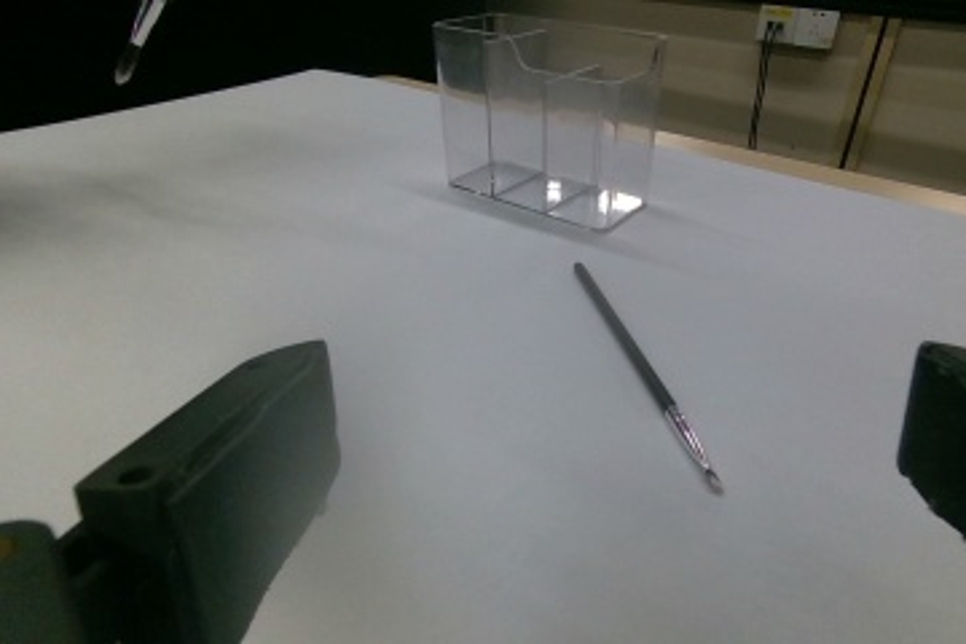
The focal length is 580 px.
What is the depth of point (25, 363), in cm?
23.5
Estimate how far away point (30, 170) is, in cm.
39.8
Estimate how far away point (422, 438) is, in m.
0.207
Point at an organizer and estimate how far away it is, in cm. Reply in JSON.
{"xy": [548, 81], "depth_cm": 30.8}
